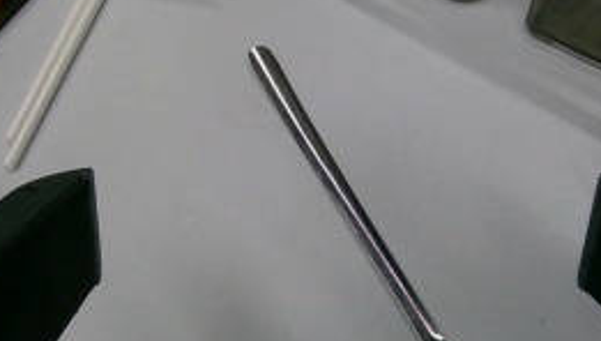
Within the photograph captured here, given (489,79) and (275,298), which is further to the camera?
(489,79)

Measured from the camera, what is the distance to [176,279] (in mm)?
150

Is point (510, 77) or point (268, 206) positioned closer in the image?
point (268, 206)

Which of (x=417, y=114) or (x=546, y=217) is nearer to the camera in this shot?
(x=546, y=217)

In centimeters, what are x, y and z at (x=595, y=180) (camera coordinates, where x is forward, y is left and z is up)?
(15.5, -9.0, -0.3)

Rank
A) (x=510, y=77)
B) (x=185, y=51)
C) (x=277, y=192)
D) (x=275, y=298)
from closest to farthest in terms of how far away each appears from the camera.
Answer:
1. (x=275, y=298)
2. (x=277, y=192)
3. (x=510, y=77)
4. (x=185, y=51)

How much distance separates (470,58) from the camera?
0.632 feet

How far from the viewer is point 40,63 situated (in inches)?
8.71

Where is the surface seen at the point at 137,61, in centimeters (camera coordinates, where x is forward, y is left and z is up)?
(21.4, 7.1, 4.8)

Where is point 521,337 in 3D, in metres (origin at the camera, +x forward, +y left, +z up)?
(0.130, -0.056, -0.042)

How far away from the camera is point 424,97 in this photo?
0.183 m

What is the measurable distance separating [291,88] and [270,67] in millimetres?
15

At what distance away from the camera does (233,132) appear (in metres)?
0.183

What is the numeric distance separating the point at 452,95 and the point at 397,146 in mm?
31

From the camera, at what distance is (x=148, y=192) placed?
0.560 feet

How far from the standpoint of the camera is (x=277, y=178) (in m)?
0.168

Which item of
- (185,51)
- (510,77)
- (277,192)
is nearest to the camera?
(277,192)

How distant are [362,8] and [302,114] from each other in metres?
0.067

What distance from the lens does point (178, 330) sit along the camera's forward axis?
141 mm

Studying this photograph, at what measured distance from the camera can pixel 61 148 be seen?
18.8 cm

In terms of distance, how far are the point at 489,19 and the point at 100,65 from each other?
0.167 m

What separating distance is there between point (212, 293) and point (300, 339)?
2.9 cm

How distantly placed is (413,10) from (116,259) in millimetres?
155
